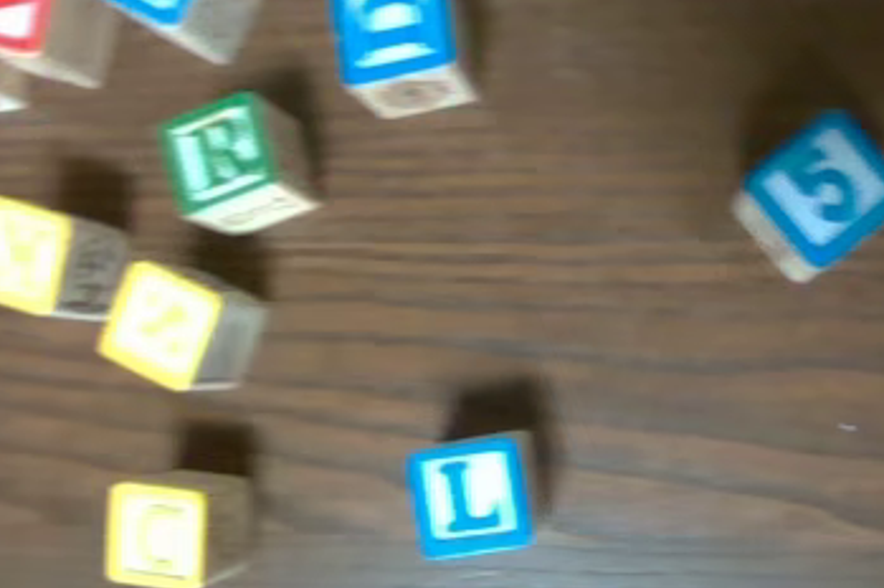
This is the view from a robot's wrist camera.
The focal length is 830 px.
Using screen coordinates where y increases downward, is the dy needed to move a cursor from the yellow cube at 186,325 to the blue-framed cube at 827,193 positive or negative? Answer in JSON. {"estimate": "negative"}
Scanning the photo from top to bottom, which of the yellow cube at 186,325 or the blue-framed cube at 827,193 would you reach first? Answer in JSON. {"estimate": "the blue-framed cube"}
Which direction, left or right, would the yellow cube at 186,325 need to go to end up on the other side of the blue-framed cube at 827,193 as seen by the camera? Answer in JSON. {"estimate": "right"}
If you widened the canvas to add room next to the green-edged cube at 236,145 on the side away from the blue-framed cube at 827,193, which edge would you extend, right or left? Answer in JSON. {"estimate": "left"}
